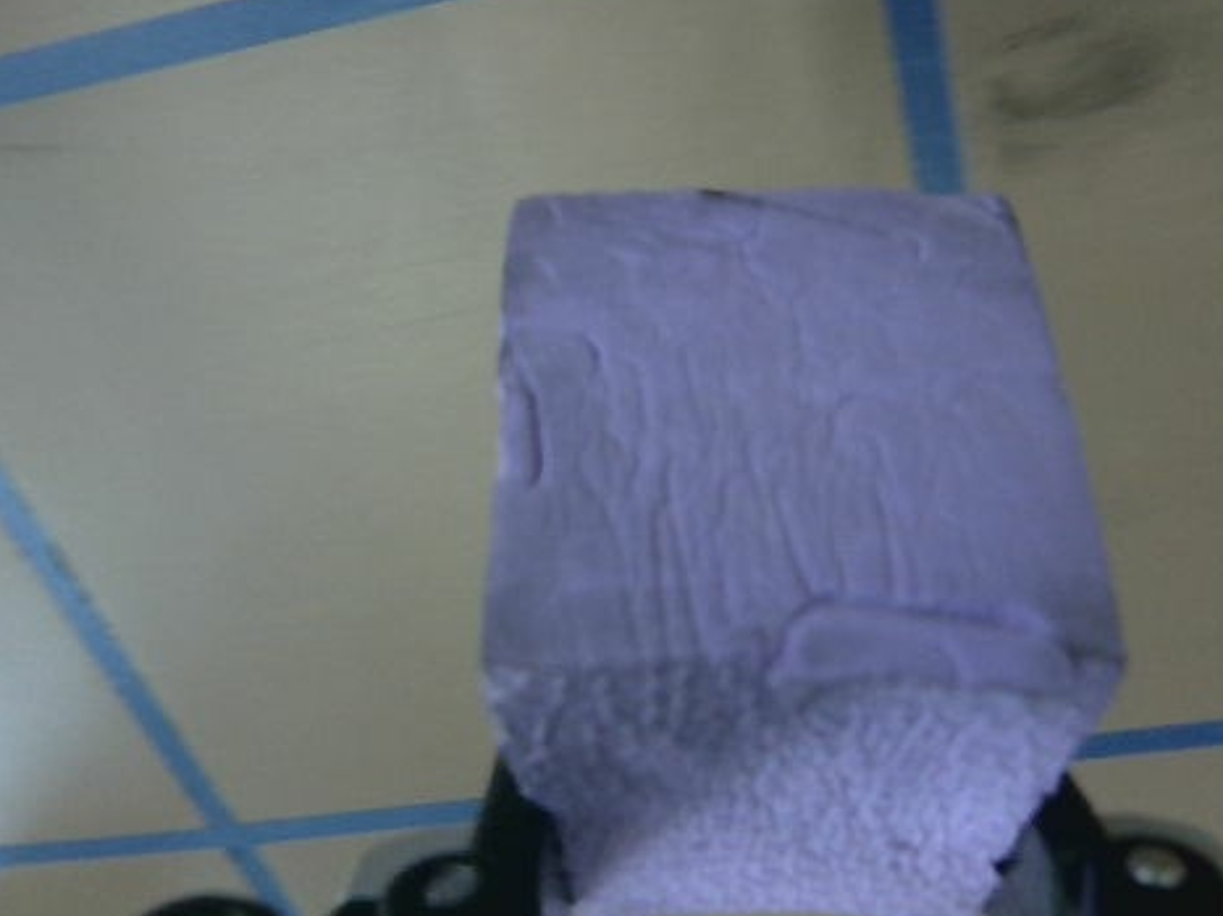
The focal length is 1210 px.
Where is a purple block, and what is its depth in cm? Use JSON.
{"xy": [786, 555], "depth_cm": 11.5}
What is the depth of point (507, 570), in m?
0.11
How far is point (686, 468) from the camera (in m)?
0.12
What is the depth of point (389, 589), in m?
0.32
